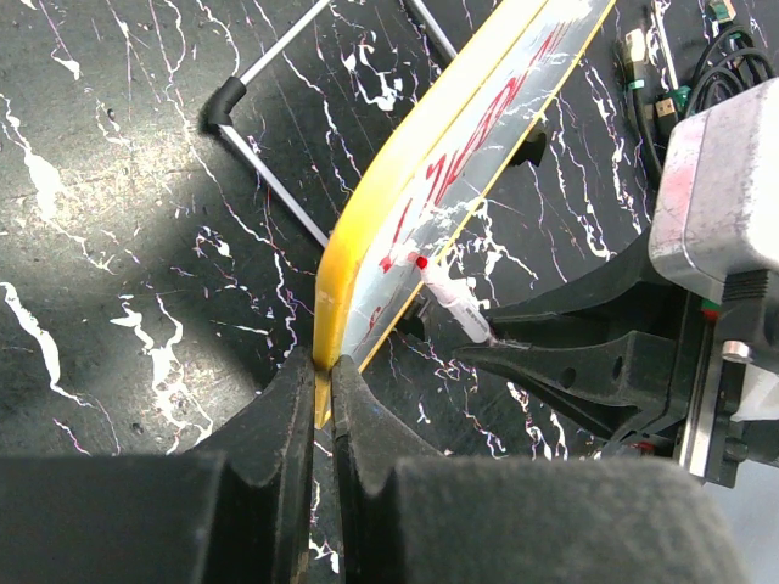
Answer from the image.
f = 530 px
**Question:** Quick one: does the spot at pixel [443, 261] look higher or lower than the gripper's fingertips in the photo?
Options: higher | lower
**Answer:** higher

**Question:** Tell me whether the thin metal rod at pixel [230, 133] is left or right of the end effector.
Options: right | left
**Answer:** left

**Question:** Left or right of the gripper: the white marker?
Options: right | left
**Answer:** right

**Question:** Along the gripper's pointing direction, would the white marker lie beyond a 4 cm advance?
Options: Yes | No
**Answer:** Yes

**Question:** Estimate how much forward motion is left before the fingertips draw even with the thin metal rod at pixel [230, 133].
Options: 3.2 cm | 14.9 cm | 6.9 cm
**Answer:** 14.9 cm

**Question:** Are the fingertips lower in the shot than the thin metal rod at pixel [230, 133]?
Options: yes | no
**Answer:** yes

